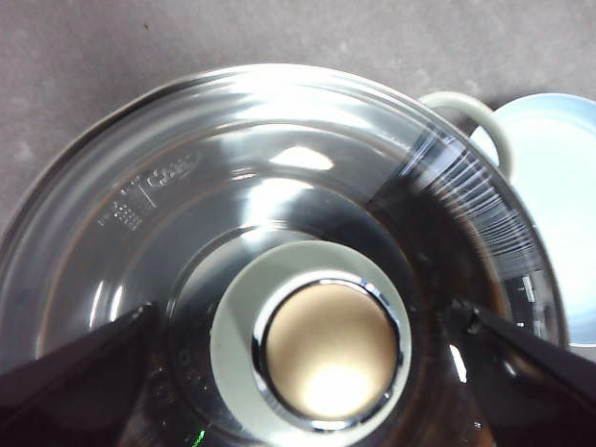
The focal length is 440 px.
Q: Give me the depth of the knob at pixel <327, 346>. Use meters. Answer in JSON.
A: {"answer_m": 0.103}
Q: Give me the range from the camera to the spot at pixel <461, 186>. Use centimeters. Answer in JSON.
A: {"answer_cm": 17.6}
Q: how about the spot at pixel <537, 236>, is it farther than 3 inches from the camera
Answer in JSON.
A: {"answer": true}
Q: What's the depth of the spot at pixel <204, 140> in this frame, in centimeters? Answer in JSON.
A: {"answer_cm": 17.2}
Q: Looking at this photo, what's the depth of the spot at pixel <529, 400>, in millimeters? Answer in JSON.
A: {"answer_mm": 94}
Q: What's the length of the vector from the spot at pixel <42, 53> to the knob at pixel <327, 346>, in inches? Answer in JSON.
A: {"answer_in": 13.0}
